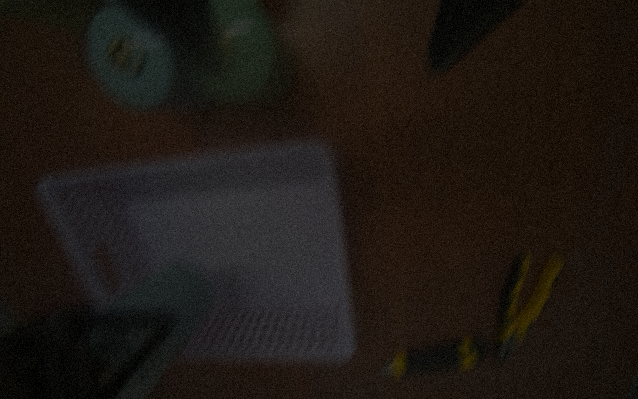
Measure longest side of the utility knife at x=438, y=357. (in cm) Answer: 15.5 cm.
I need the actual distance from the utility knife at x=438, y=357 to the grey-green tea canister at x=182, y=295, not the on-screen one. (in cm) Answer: 37.1 cm.
